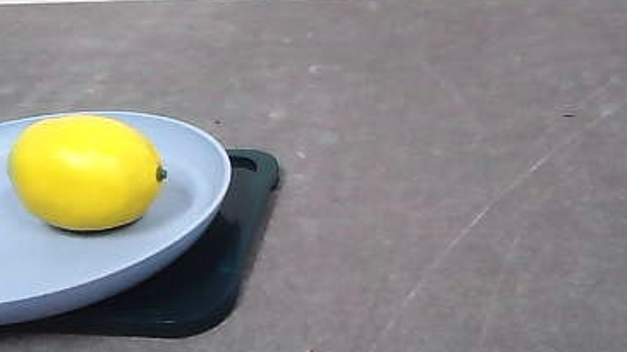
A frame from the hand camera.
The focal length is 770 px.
What is the distance between the camera and the lemon, in millimetres? A rough figure will do.
Answer:
361 millimetres
How far does the camera sit from the black tray, in millimetres? A rough figure will do.
Answer:
350 millimetres
How wide does the hand have to open to take the lemon, in millimetres? A rough figure will do.
Answer:
74 millimetres
Calculate the distance from the black tray at (189, 296) to the lemon at (86, 172). (in millimetres) A rough figure will do.
Answer:
76 millimetres
